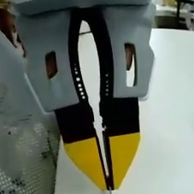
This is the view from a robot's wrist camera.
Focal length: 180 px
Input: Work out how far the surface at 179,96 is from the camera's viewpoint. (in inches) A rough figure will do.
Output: Roughly 10 in from the viewpoint.
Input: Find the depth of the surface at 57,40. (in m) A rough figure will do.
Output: Roughly 0.10 m from the viewpoint.
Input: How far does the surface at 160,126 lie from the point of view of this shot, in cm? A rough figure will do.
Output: Its depth is about 20 cm.
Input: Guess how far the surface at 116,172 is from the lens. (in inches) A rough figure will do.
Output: It's about 5 in away.
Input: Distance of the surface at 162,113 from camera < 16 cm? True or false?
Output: False
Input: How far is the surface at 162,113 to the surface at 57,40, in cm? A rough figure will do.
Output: Looks like 16 cm.
